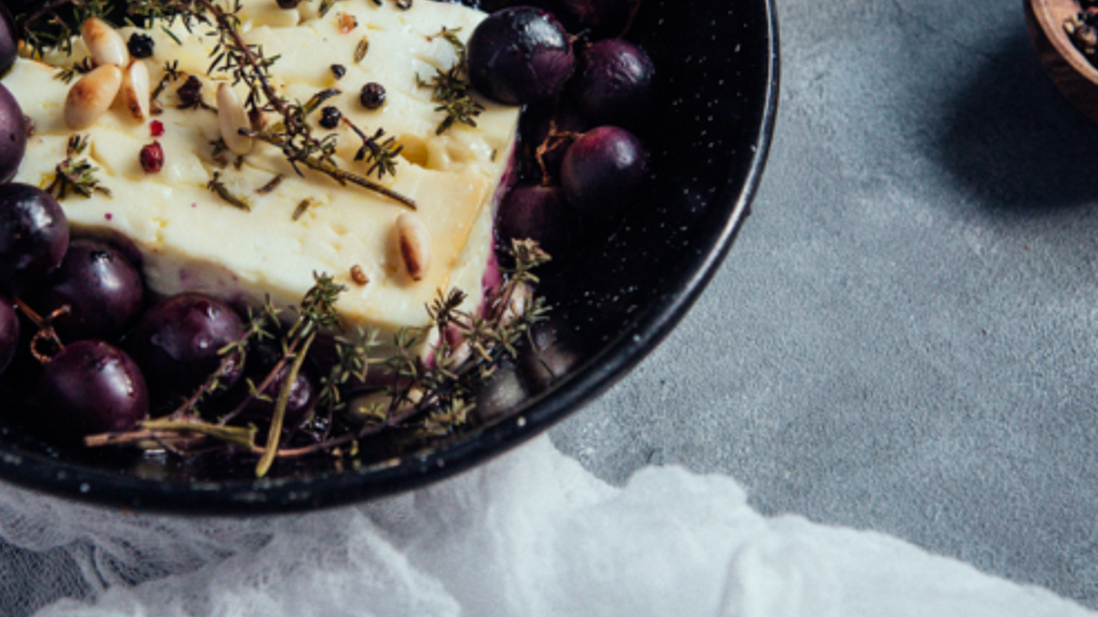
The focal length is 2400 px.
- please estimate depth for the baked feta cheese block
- About 473 millimetres.
